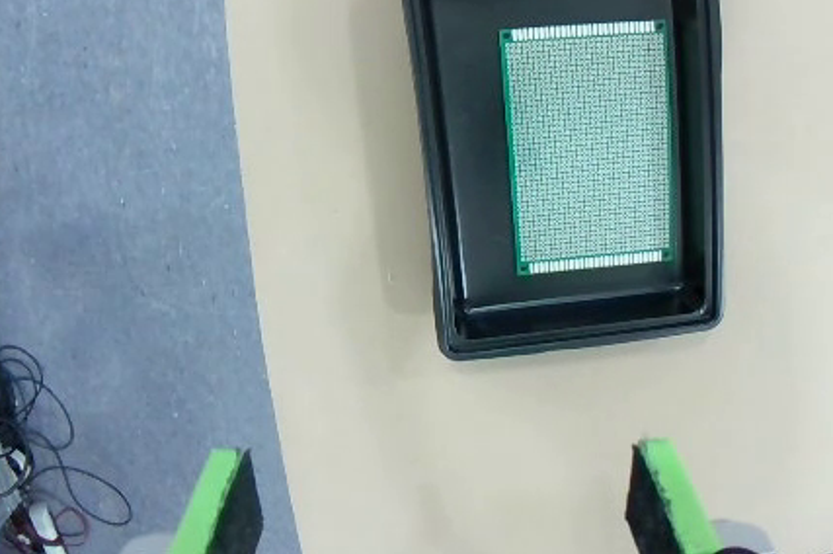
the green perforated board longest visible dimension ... 0.119 m
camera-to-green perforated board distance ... 0.320 m
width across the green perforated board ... 0.080 m
